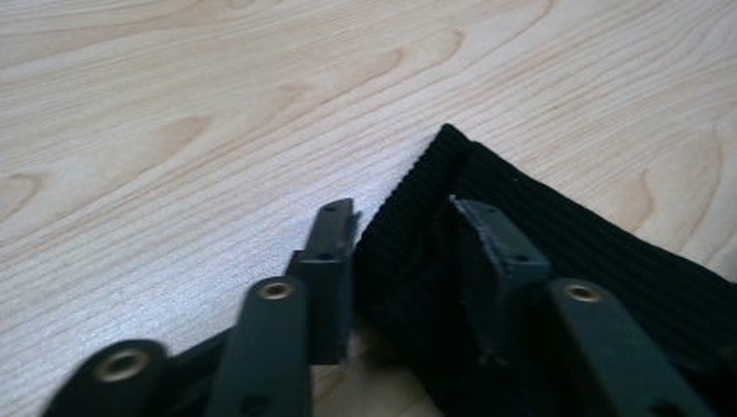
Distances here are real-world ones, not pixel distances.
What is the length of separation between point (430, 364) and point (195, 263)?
69 millimetres

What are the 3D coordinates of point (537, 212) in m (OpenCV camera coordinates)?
(0.049, 0.001, 0.108)

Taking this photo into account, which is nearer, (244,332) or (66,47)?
(244,332)

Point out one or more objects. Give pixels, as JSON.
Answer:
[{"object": "ribbed cuff", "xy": [537, 235]}]

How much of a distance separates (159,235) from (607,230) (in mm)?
127

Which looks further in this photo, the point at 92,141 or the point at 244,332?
the point at 92,141

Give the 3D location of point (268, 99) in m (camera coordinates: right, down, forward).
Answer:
(-0.037, -0.040, 0.137)

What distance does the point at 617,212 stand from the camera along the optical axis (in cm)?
13.4

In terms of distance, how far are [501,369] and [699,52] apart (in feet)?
0.682

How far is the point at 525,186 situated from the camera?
0.113m

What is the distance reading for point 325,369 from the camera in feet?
0.318

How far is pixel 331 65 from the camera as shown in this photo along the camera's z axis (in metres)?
0.151

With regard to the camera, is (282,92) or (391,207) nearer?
(391,207)

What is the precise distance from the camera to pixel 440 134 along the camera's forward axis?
12.6 cm

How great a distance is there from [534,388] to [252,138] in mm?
109

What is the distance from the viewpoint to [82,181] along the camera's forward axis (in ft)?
0.369

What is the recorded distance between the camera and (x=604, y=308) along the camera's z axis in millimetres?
62

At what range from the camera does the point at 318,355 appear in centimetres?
7.3
